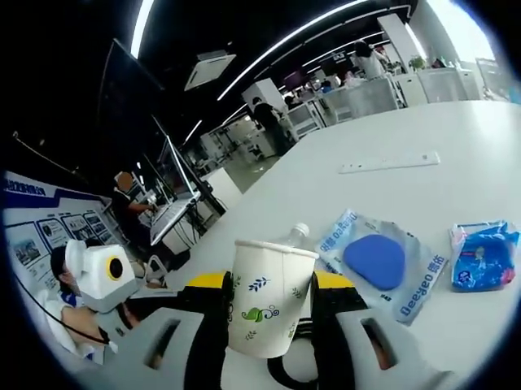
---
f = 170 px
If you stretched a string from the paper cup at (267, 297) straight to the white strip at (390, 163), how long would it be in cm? 44.9 cm
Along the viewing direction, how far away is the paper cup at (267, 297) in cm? 8.6 cm
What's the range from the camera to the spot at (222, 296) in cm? 7.4 cm
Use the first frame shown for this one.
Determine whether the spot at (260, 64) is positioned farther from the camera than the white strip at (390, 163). yes
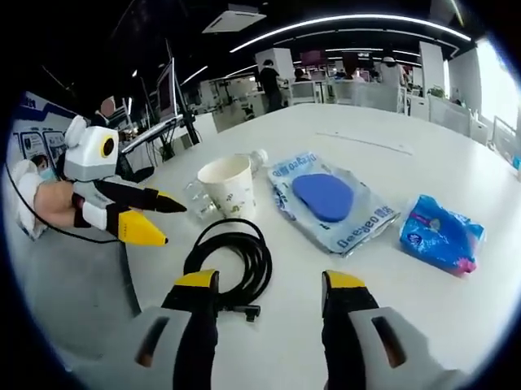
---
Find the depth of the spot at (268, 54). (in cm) 367.0 cm
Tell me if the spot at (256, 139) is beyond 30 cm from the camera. yes
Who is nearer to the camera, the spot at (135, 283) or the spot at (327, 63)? the spot at (135, 283)
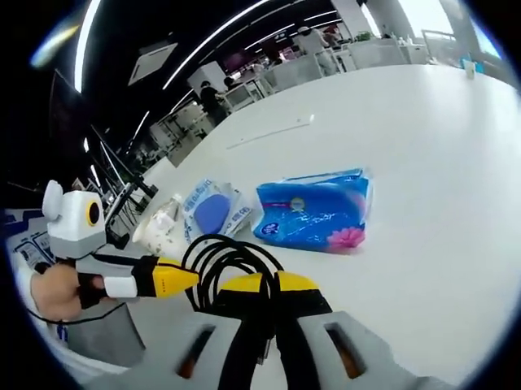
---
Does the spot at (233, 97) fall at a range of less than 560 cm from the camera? yes
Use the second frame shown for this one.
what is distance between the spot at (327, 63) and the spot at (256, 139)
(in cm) 353.9 cm
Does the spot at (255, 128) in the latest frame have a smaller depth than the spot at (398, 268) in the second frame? no
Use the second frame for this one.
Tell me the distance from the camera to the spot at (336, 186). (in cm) 24.3 cm
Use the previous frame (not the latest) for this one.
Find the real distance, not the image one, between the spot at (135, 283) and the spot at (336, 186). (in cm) 33.9 cm
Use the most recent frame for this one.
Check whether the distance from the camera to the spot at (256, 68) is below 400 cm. yes
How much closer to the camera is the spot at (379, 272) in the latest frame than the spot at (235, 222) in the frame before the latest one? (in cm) 12.4 cm
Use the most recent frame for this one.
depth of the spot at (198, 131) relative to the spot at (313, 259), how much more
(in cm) 398.4 cm
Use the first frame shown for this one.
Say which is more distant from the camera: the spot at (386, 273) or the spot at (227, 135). the spot at (227, 135)
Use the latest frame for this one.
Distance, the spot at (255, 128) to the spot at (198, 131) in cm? 434.1 cm
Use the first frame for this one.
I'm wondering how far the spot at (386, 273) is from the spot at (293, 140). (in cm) 350.2 cm
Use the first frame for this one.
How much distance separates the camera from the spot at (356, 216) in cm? 28.0 cm
